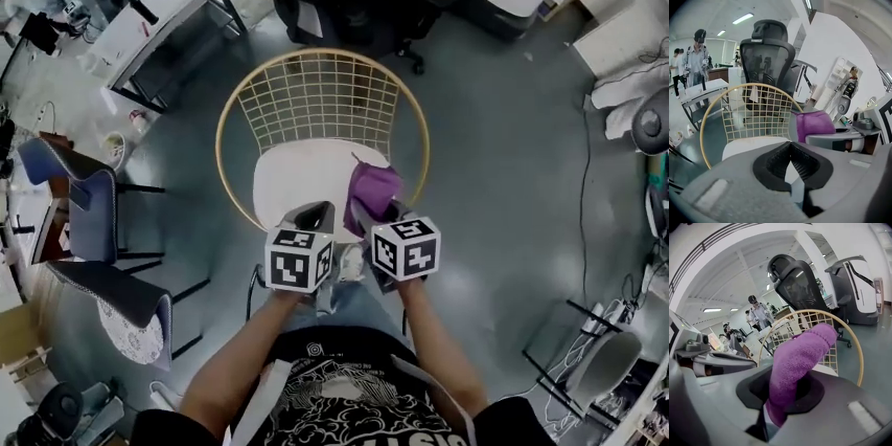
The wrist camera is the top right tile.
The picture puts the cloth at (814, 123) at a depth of 12.6cm.
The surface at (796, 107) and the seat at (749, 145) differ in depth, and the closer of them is the seat at (749, 145).
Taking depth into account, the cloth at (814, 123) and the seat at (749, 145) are 36.6cm apart.
